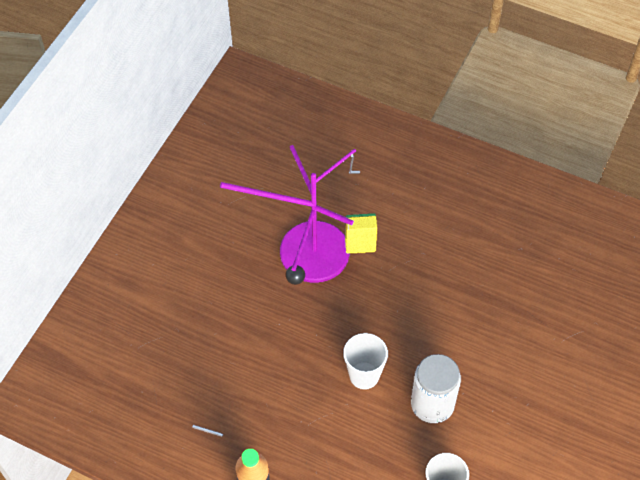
[request] Can the hand, opened 0.1 m, get around the jar?
[reply] Yes
[request] How far does the sponge lie from the point of view of this shot? Roughly is fine. Reply in plain English.
[reply] Along the camera's viewing axis, the sponge is 2.4 m out.
[request] Please check if the sponge's width goes beyond 0.04 m.
[reply] Yes
